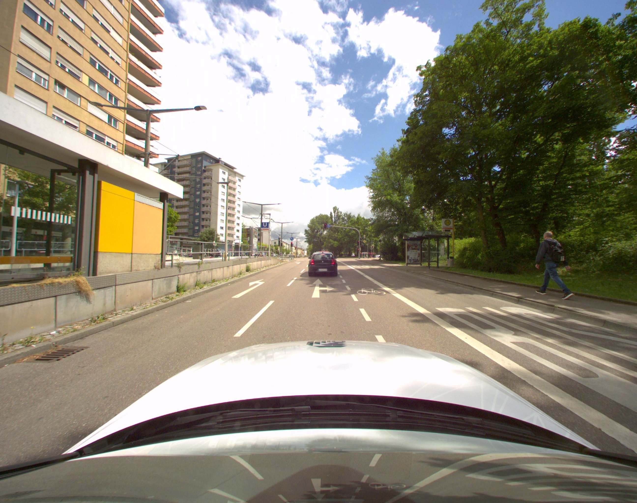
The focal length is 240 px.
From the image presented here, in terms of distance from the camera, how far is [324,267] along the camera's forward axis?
1332 centimetres

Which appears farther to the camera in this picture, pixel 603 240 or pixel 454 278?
pixel 603 240

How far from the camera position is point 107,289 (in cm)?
535

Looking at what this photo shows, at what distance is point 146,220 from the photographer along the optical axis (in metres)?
6.59

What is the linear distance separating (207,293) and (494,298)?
9.48 metres

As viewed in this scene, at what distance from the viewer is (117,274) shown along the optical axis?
221 inches

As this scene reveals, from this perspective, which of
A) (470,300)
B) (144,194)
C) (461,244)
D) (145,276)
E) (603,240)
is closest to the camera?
(145,276)

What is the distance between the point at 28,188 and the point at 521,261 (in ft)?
124

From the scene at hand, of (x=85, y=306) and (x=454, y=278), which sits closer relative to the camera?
(x=85, y=306)

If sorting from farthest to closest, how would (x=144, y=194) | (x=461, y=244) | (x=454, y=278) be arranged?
(x=461, y=244) > (x=454, y=278) > (x=144, y=194)

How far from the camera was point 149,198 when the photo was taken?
672 cm

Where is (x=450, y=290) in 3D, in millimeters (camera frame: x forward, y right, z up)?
(8802, 4696, -1469)

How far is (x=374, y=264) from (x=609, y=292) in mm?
18828

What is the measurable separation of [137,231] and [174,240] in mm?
1550

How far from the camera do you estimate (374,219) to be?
28.6m

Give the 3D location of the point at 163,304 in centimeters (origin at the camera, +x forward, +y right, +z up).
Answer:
(639, -428, -145)

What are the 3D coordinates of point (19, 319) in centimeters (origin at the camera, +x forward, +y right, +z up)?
(382, -487, -110)

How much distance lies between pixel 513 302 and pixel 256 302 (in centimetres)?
741

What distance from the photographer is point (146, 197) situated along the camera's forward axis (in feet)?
21.6

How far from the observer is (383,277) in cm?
1292

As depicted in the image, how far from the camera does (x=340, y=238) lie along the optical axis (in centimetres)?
7790

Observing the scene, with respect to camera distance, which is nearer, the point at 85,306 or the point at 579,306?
the point at 85,306

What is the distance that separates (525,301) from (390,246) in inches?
1019
